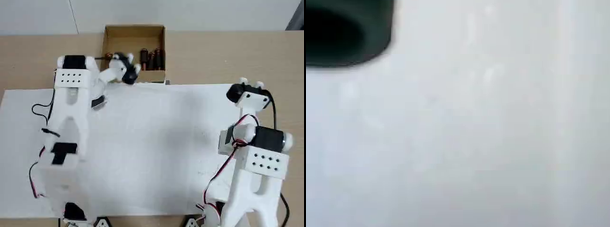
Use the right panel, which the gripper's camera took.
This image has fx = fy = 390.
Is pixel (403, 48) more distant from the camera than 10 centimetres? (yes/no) yes
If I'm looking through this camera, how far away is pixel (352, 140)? ~24.5 centimetres
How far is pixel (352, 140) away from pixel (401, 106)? ~3.8 centimetres
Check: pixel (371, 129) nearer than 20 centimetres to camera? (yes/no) no
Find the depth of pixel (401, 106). ~23.4 centimetres
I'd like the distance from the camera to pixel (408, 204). ~25.4 centimetres
